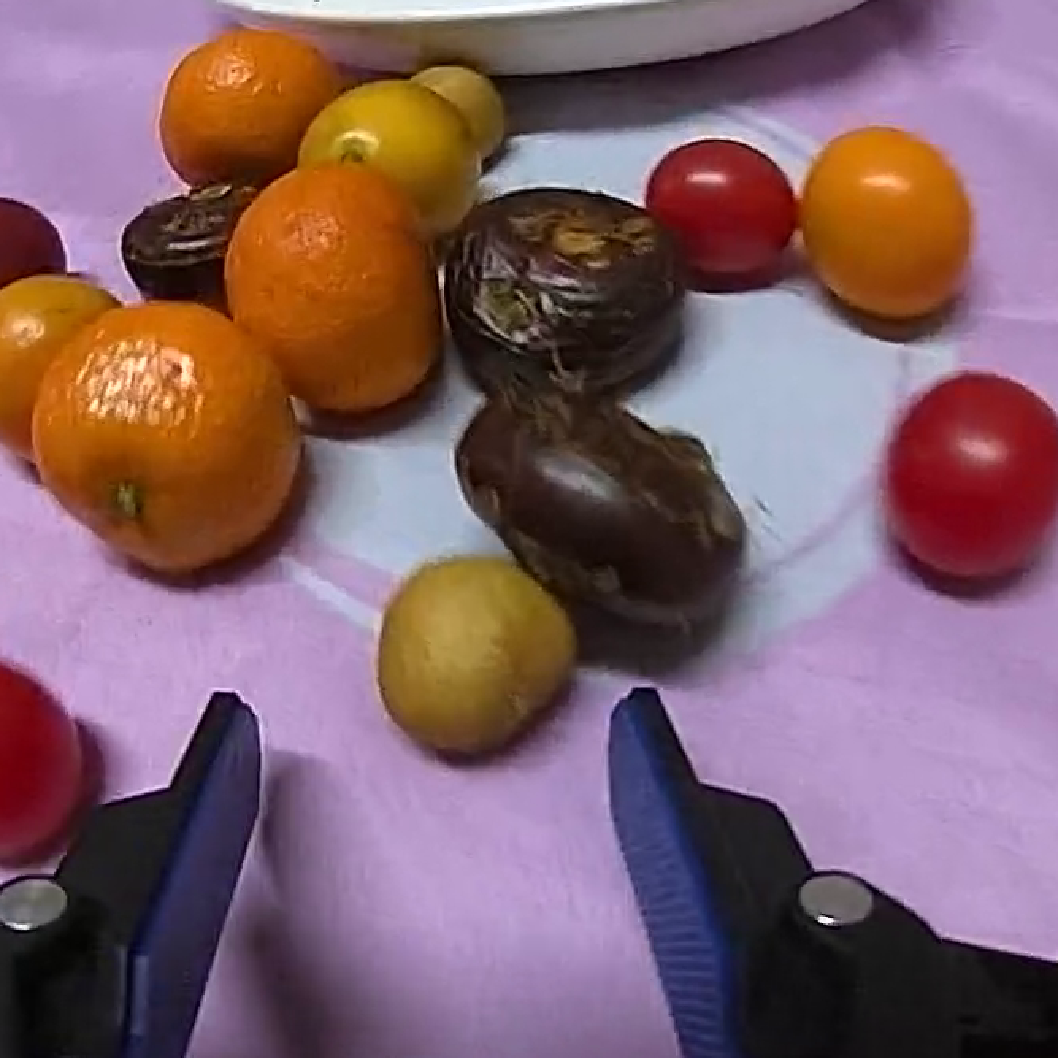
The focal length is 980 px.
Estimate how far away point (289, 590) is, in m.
0.154
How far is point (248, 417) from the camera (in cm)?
14.4
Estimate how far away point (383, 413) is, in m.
0.177
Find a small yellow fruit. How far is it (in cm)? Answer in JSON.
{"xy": [476, 651], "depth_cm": 11.9}
